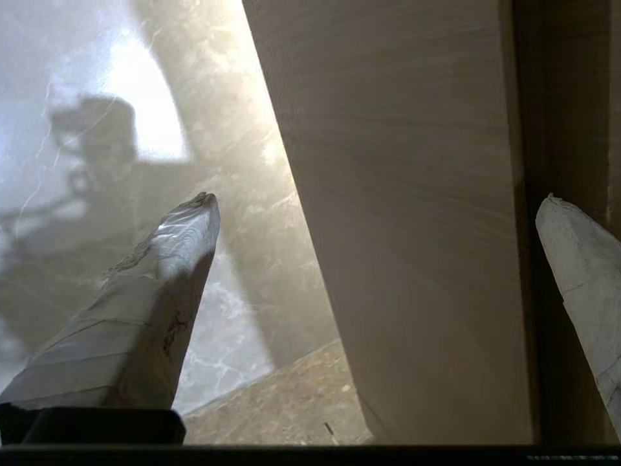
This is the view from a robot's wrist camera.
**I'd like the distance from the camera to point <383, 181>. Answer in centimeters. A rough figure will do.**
19

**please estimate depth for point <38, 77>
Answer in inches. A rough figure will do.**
23

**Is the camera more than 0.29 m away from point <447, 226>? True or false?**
false

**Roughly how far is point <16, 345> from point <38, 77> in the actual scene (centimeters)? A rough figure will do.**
38

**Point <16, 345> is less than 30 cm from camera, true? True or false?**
false

